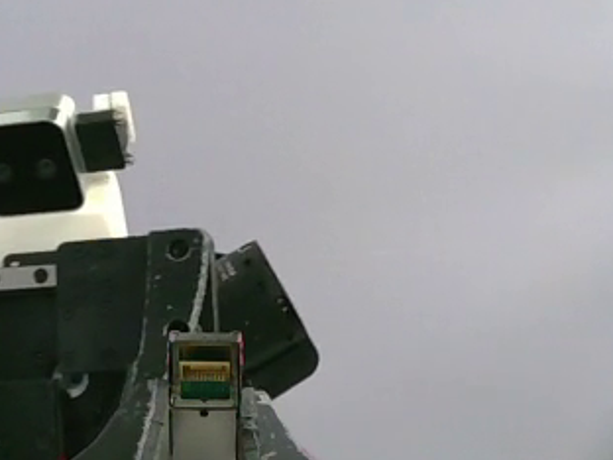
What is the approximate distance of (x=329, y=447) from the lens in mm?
762

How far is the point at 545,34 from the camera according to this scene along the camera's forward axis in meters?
0.730

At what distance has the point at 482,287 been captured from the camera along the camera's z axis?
2.482 feet

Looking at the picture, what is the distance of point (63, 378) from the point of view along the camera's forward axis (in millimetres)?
273

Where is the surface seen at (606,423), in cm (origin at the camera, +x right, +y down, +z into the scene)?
(30.1, 19.7, 79.3)

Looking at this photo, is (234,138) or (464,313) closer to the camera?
(234,138)

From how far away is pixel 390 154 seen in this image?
0.728 m

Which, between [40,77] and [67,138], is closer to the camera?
[67,138]

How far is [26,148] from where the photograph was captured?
290 millimetres

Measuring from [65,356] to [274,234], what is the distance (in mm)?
458

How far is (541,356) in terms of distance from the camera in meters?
0.774

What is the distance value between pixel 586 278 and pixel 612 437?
171mm

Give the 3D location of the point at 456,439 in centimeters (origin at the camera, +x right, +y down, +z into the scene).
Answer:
(15.1, 21.2, 77.7)

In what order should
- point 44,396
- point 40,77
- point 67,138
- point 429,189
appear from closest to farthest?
1. point 44,396
2. point 67,138
3. point 40,77
4. point 429,189

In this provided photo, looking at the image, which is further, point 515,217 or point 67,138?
point 515,217

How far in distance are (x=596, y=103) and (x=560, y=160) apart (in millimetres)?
58

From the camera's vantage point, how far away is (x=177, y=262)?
10.64 inches

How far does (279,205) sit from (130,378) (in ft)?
1.611

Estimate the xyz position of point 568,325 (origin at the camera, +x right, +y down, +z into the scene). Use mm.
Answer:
(253, 95, 773)

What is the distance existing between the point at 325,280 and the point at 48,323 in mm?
466

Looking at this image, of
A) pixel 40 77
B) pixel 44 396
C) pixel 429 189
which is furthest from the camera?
pixel 429 189

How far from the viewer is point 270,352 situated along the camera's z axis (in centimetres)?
35.8

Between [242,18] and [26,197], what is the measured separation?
1.427ft
